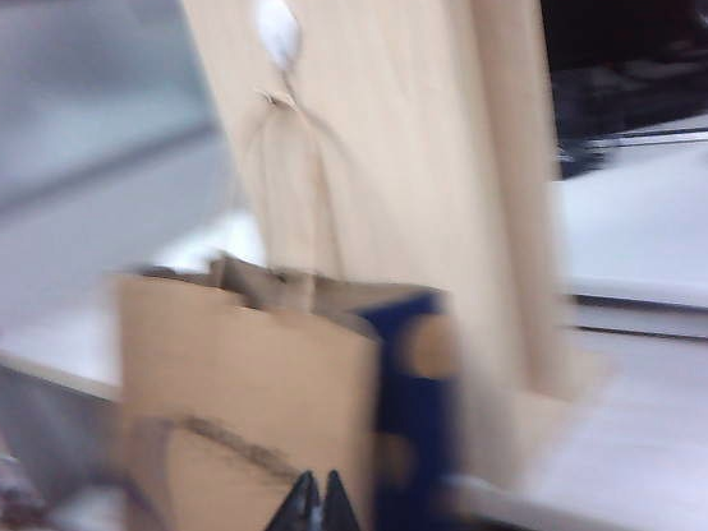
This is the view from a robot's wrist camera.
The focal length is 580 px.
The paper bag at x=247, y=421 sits 30.8 cm from the camera.
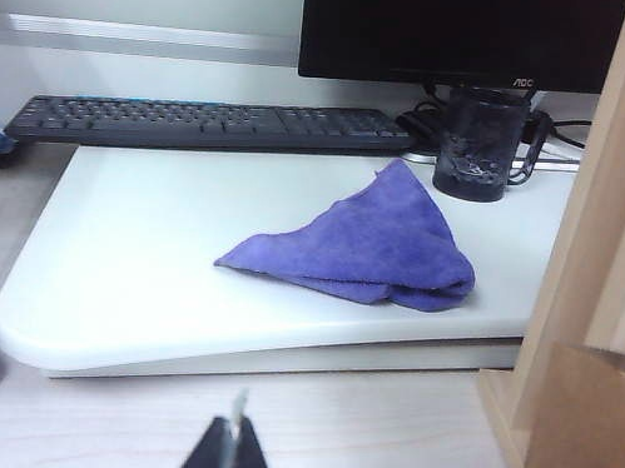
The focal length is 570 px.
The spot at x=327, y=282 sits 37.6 cm from the camera.
